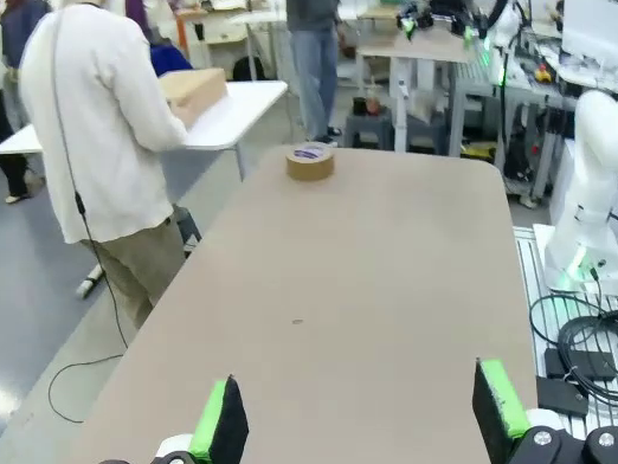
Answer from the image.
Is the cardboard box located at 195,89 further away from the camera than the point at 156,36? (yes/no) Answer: no
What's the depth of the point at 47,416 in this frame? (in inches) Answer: The depth is 56.7 in.
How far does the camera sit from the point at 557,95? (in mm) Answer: The camera is 1931 mm from the point at 557,95.
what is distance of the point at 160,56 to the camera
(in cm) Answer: About 295.8 cm from the camera.
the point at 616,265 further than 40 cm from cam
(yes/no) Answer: yes
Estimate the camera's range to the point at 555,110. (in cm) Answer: The depth is 203.4 cm.
